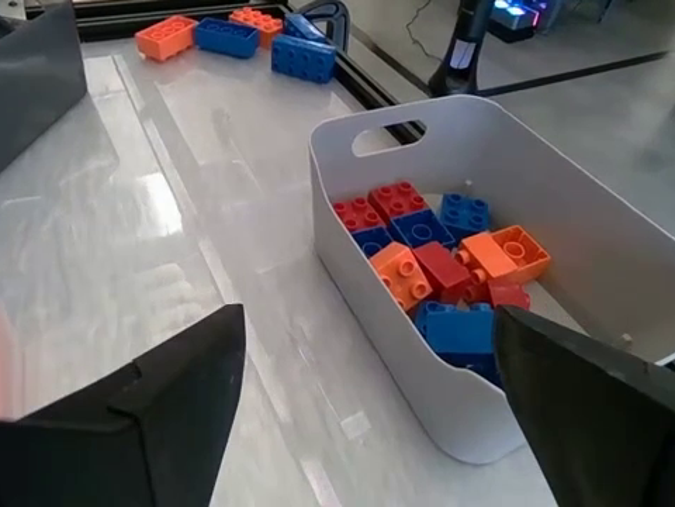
Of the blue brick at pixel 301,57 and the blue square block at pixel 416,230, is the blue square block at pixel 416,230 the one that isn't nearer the camera?
no
If a horizontal line swept up the image from its bottom edge, which would it touch first, the blue square block at pixel 416,230 or the blue brick at pixel 301,57?
the blue square block
To put the blue square block at pixel 416,230 on the opposite side of the blue brick at pixel 301,57 in the camera's view, should it be moved left or right?
left
Measuring distance in pixels from the image's bottom edge, which of the blue brick at pixel 301,57 or the blue square block at pixel 416,230 is farther?
the blue brick
If the arm must stay on the far side of the blue brick at pixel 301,57 from the blue square block at pixel 416,230, which side of the blue brick at pixel 301,57 should it be on, left or right?
left
To get the blue square block at pixel 416,230 sharp after focusing on the blue brick at pixel 301,57, would the focus have to move closer in?
yes
